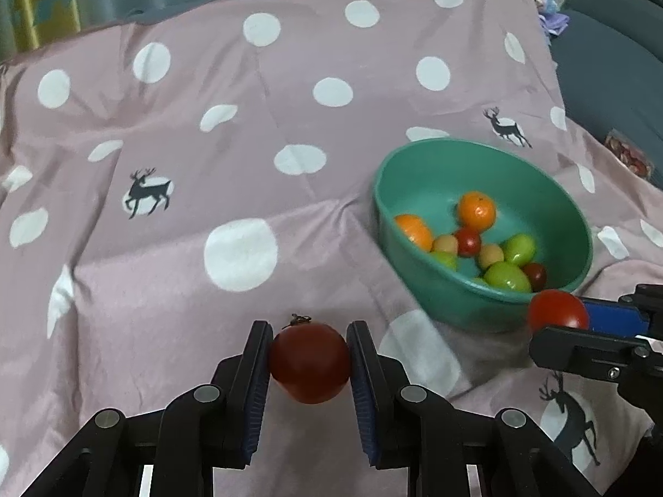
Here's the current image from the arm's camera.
[request] Towing the dark red tomato located at 309,357 and the bright red tomato located at 466,236 away from the lens together, is the dark red tomato located at 309,357 the trailing one?
[reply] Yes.
[request] If the picture were flipped upside down, would the dark red tomato located at 309,357 be above the bright red tomato located at 466,236?
[reply] Yes.
[request] With columns numbered from the left edge, is the column shift that would bring the bright red tomato located at 466,236 to the centre positive or negative?
[reply] Negative.
[request] After a horizontal flip of the picture, would the bright red tomato located at 466,236 sit further to the right or left than the dark red tomato located at 309,357?
[reply] Left.
[request] Suppose the dark red tomato located at 309,357 and the bright red tomato located at 466,236 were shifted, keeping their distances from the camera, so it looked straight through both. Which would be in front, the bright red tomato located at 466,236 or the dark red tomato located at 309,357?
[reply] The dark red tomato.
